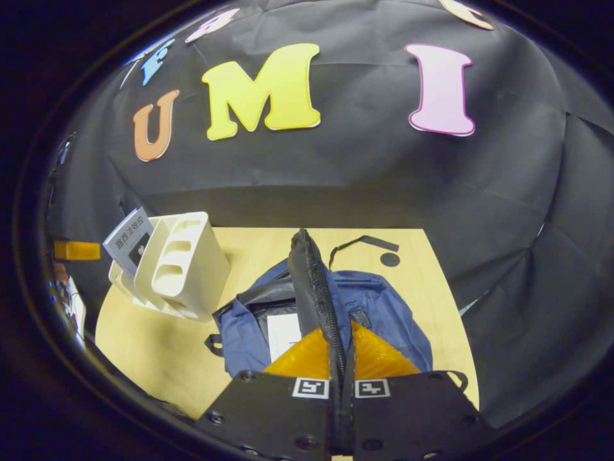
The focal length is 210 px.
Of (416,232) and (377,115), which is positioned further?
(416,232)

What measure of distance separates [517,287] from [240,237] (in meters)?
1.034

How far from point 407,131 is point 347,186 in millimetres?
243

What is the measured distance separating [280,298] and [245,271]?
0.199m

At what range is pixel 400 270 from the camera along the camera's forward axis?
51.4 cm

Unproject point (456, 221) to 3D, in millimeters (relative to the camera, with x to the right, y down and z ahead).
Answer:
(467, -46, 545)

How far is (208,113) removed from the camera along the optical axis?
51.6 centimetres

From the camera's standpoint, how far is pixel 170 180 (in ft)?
2.126

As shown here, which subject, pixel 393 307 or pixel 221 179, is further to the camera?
pixel 221 179

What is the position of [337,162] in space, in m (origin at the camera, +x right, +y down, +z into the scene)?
(0.077, -0.209, 0.543)

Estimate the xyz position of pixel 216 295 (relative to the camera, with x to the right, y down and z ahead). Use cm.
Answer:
(-24.5, 18.3, 49.6)

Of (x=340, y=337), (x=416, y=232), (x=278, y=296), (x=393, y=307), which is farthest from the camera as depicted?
(x=416, y=232)

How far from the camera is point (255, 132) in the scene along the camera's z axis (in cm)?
53.7

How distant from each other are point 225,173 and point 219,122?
0.196 meters

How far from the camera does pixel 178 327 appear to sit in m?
0.427

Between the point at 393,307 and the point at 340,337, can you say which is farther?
the point at 393,307

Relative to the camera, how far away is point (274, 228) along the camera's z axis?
0.762 meters

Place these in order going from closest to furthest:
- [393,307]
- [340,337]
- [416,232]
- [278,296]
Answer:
[340,337], [393,307], [278,296], [416,232]

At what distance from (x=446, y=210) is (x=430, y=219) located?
6.3 cm

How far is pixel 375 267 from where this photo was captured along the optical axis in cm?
53.5

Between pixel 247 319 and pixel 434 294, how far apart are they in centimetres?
44.9

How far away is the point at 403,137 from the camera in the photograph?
17.78 inches

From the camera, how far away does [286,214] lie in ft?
2.293
